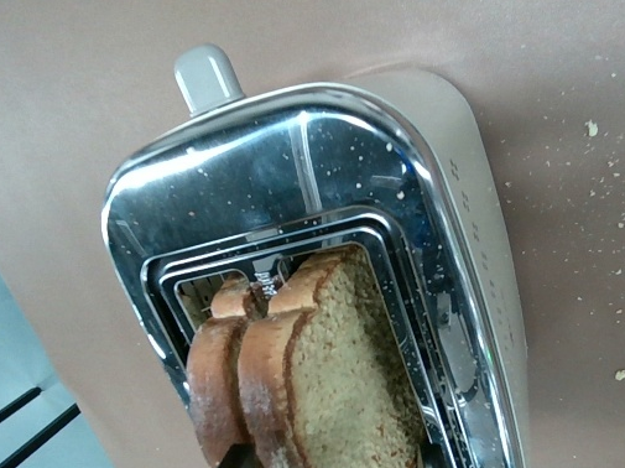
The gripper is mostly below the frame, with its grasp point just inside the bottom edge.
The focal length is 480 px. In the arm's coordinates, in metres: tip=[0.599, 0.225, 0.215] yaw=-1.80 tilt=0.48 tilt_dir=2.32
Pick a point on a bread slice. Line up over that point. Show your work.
Bread slice: pixel (327, 396)
Going straight down, the gripper lands at: (350, 430)
Gap right in the image ≈ -0.008 m
Gap up in the image ≈ 0.016 m
Image right, in the arm's axes = (cos(yaw), sin(yaw)) = (cos(-1.80), sin(-1.80)) = (-0.227, -0.974)
Image up, in the arm's axes = (-sin(yaw), cos(yaw)) = (0.974, -0.227)
Move = gap right × image right + gap up × image up = -0.008 × (-0.227, -0.974) + 0.016 × (0.974, -0.227) = (0.017, 0.004) m
Target = tip + move = (0.599, 0.225) + (0.017, 0.004) = (0.616, 0.229) m
Distance to move = √(0.017² + 0.004²) = 0.017 m
Lined up before moving (within 0.02 m)? 0.017 < 0.02, so yes
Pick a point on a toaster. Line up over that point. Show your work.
Toaster: pixel (370, 161)
Going straight down, the gripper lands at: (350, 430)
Gap right in the image ≈ 0.002 m
Gap up in the image ≈ 0.095 m
Image right, in the arm's axes = (cos(yaw), sin(yaw)) = (cos(-1.80), sin(-1.80)) = (-0.227, -0.974)
Image up, in the arm's axes = (-sin(yaw), cos(yaw)) = (0.974, -0.227)
Move = gap right × image right + gap up × image up = 0.002 × (-0.227, -0.974) + 0.095 × (0.974, -0.227) = (0.092, -0.024) m
Target = tip + move = (0.599, 0.225) + (0.092, -0.024) = (0.691, 0.201) m
Distance to move = √(0.092² + (-0.024)²) = 0.095 m
Lined up before moving (within 0.02 m)? 0.095 ≥ 0.02, so no
